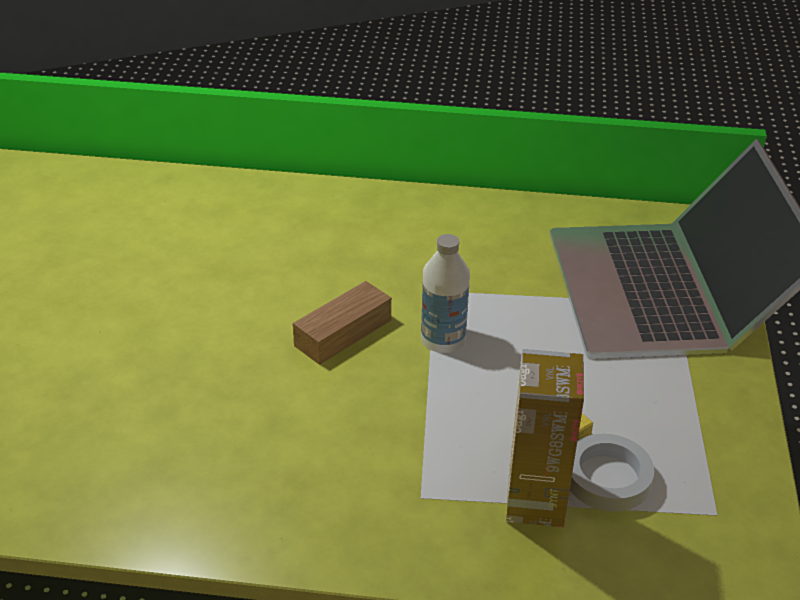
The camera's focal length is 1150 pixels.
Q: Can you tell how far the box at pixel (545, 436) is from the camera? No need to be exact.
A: approximately 1.3 meters
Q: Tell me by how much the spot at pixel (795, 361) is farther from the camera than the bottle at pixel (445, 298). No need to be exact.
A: approximately 1.1 meters
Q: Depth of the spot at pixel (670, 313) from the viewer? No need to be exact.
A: approximately 1.7 meters
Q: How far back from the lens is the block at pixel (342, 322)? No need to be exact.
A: approximately 1.6 meters
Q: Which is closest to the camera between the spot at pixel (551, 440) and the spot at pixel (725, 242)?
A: the spot at pixel (551, 440)
